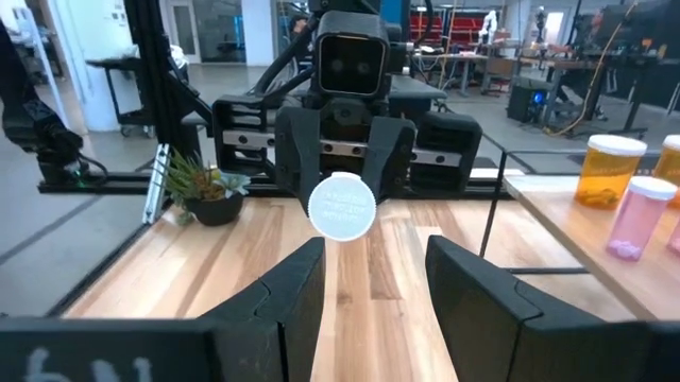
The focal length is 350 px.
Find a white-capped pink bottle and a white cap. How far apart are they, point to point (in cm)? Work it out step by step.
White-capped pink bottle: at (650, 194), depth ≈ 24.2 cm
White cap: at (341, 207), depth ≈ 13.2 cm
Gap in the image plane ≈ 21.8 cm
Depth gap = 24.2 - 13.2 = 11.0 cm
Distance = √(gap in the image plane² + depth gap²) = √(21.8² + 11.0²) = 24.4 cm
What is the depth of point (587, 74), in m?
3.92
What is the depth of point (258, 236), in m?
0.56
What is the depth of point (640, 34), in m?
3.63
